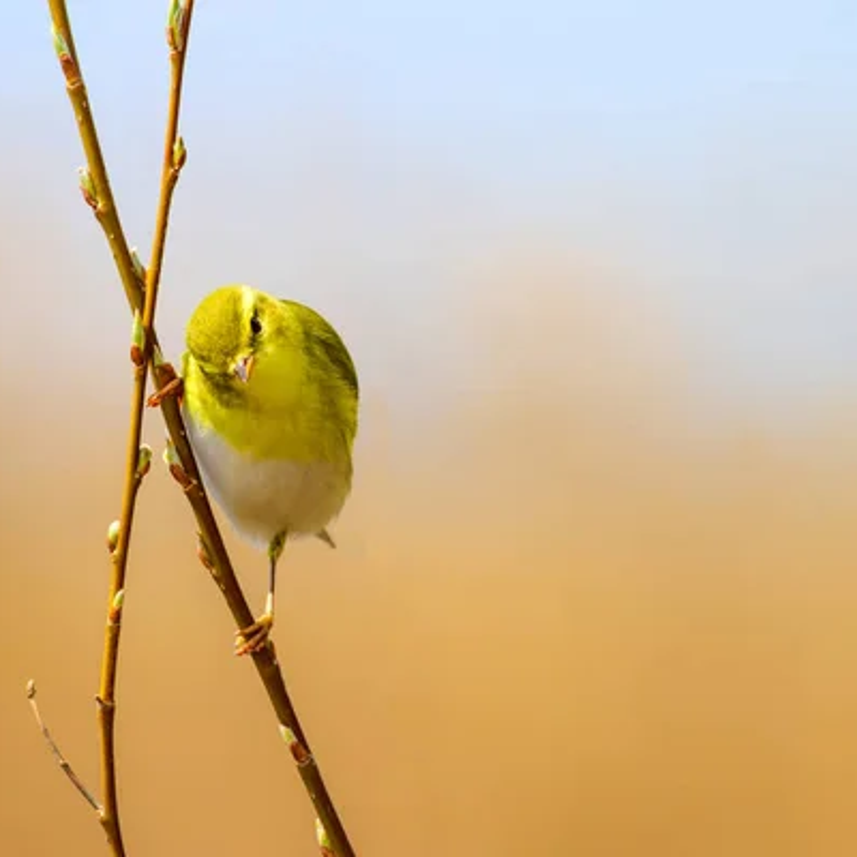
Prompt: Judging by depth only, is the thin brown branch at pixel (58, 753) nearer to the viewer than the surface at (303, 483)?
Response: yep

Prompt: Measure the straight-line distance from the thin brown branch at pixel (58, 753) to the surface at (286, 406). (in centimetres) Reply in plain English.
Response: A straight line from the thin brown branch at pixel (58, 753) to the surface at (286, 406) would be 15 cm long.

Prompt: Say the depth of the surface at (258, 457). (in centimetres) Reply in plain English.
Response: The range from the camera to the surface at (258, 457) is 53 cm.

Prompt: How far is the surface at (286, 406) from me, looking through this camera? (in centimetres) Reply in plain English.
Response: The surface at (286, 406) is at a depth of 54 cm.

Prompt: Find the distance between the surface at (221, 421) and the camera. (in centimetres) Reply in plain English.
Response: The surface at (221, 421) lies at roughly 53 cm from the camera.

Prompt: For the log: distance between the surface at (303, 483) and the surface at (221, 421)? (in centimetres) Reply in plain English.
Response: The surface at (221, 421) lies at a distance from the surface at (303, 483) of about 4 cm.

